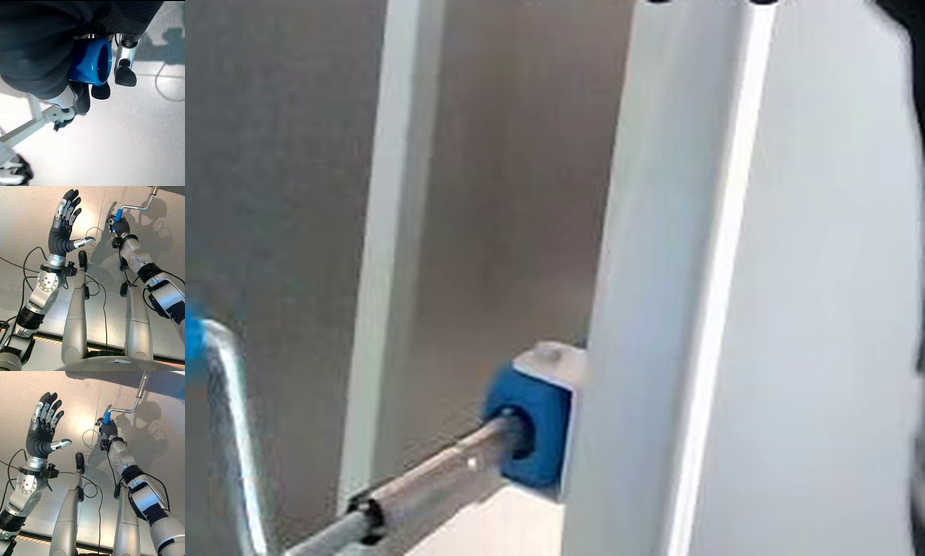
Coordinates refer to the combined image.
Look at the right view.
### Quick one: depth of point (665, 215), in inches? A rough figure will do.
I'd say 11 in.

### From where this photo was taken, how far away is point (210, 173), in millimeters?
I'd say 589 mm.

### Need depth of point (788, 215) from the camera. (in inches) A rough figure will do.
Point (788, 215) sits about 9 in away.

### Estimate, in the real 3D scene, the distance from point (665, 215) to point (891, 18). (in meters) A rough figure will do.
The distance is about 0.22 m.

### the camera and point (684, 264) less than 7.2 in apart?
No.

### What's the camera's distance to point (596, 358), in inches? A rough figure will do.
Depth: 13 in.

